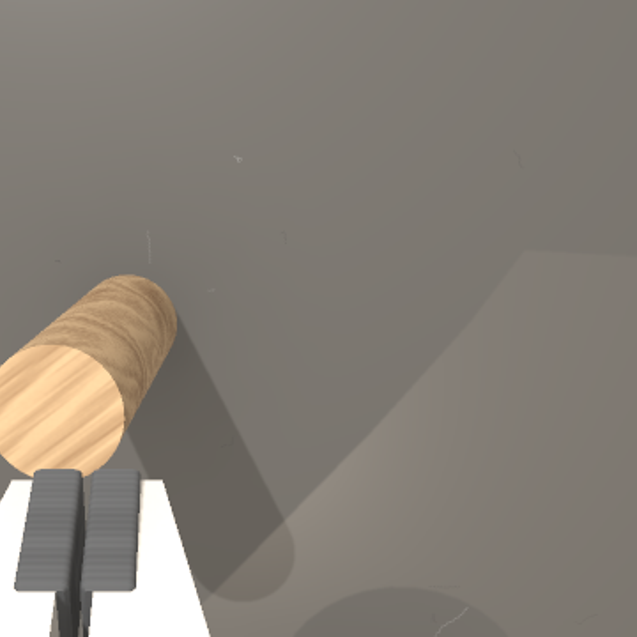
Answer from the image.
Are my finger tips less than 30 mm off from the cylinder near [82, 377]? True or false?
False.
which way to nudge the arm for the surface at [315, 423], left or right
Right.
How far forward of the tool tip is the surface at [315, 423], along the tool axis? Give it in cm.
10.4 cm.
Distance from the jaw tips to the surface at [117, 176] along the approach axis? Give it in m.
0.130 m.
